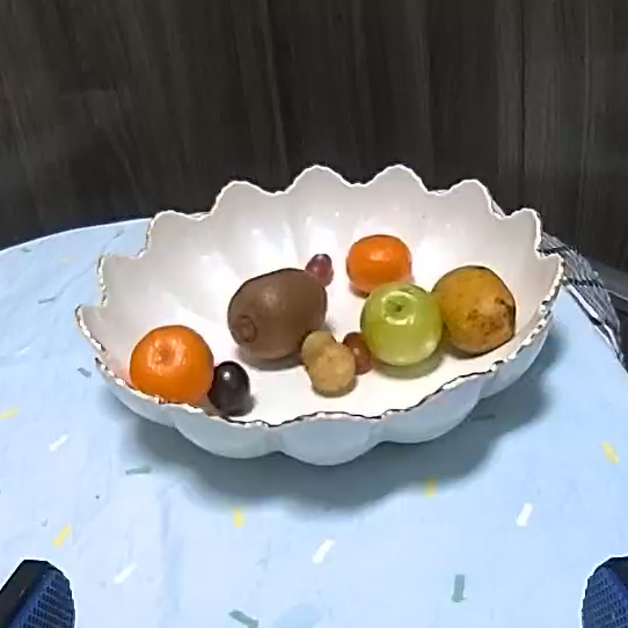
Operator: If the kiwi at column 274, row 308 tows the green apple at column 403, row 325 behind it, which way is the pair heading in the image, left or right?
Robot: left
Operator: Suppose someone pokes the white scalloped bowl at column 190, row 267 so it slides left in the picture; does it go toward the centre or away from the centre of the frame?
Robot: away from the centre
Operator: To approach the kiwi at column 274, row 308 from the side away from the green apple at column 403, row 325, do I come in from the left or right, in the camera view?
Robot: left
